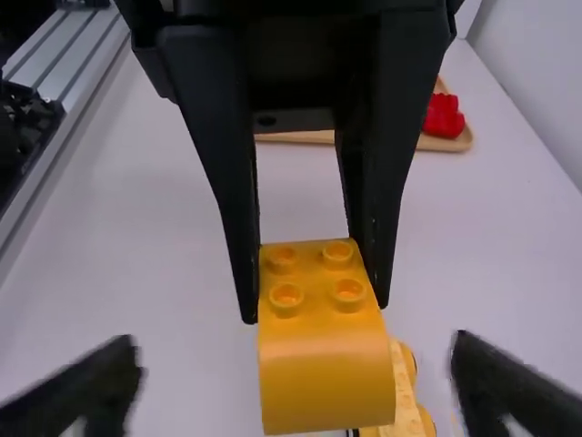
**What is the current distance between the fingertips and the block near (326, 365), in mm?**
14 mm

